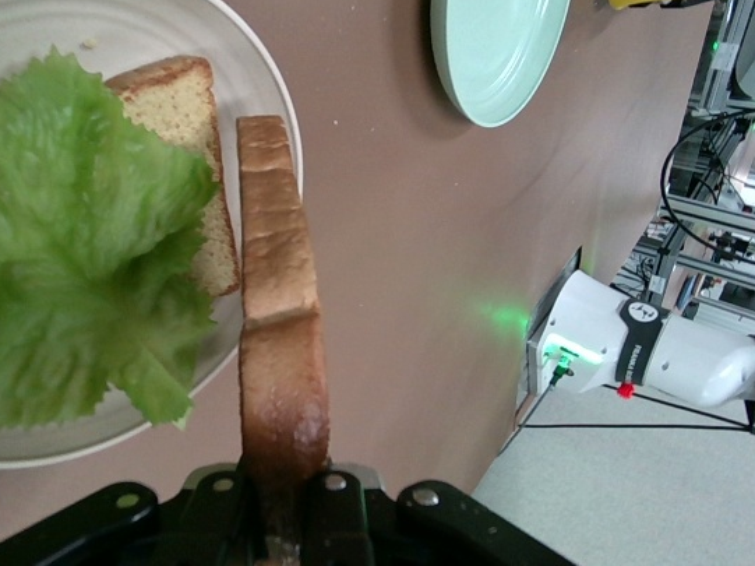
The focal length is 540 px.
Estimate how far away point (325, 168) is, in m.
0.336
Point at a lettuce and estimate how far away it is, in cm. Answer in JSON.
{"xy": [28, 245], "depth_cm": 17.8}
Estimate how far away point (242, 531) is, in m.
0.108
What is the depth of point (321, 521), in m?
0.100
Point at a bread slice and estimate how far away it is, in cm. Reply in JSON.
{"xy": [187, 133], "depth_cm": 23.1}
